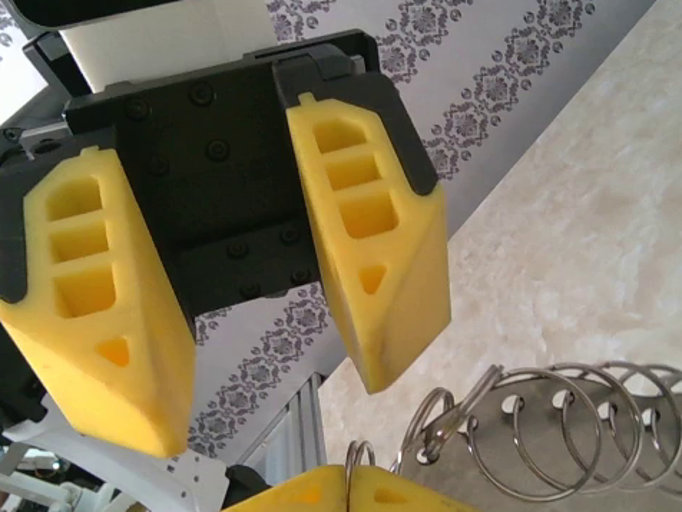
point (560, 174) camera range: 0.639 meters
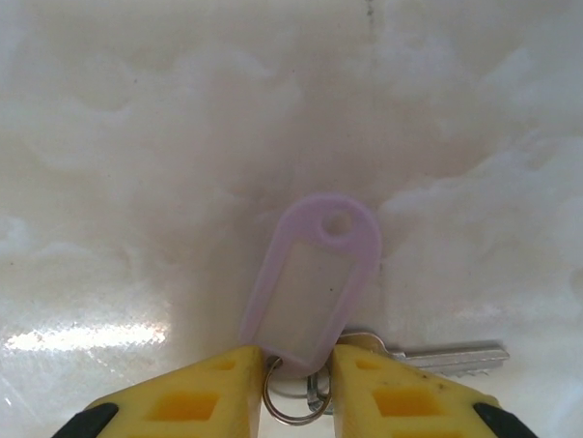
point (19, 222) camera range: 0.080 meters
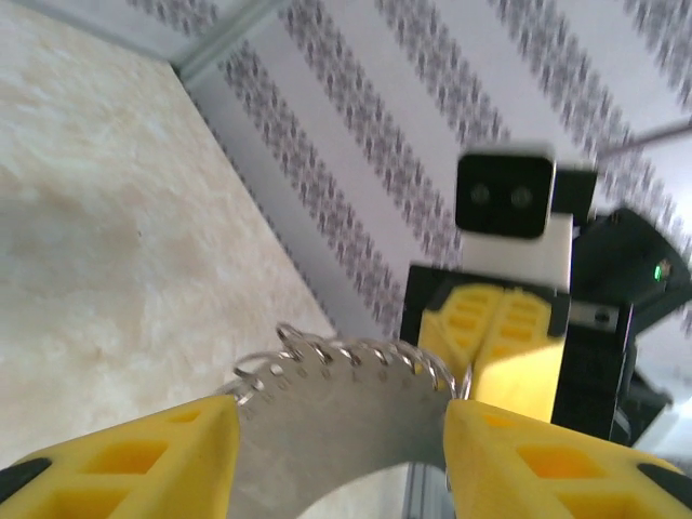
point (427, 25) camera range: 0.635 meters
